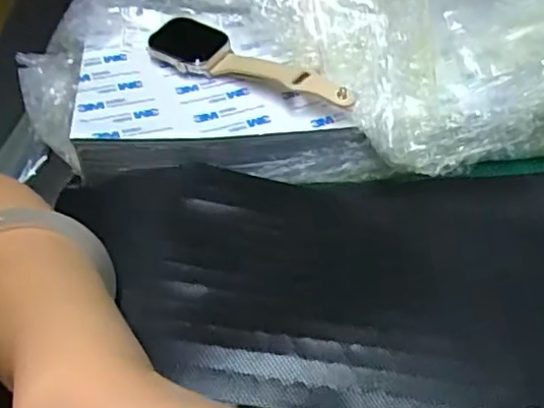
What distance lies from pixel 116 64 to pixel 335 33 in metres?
0.13

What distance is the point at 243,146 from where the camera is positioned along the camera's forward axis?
311 mm

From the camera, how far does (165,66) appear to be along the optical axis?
13.52 inches

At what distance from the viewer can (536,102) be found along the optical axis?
297mm

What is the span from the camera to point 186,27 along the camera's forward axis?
352mm

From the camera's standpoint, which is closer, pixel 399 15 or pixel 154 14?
pixel 399 15

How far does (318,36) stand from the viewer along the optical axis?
33.4 cm

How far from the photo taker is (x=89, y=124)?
1.007 feet

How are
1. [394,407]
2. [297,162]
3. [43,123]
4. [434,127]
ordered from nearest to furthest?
[394,407]
[434,127]
[297,162]
[43,123]

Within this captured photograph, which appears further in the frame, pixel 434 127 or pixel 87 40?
pixel 87 40

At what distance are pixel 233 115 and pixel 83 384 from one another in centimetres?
19.3

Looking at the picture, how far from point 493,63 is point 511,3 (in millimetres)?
55

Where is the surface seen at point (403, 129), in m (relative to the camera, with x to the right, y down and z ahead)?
(0.068, -0.039, 0.287)

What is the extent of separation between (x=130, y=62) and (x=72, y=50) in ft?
0.12

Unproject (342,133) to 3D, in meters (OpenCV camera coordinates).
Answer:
(0.039, -0.039, 0.309)

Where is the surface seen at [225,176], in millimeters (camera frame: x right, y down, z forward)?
(-24, -15, 316)

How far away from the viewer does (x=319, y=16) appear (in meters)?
0.34

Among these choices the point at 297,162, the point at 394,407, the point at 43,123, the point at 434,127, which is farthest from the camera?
the point at 43,123

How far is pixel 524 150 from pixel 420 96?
79mm

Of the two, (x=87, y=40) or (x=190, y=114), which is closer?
(x=190, y=114)

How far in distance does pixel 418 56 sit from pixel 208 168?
132mm

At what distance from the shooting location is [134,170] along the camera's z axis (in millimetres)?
315

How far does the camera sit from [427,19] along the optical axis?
329 millimetres
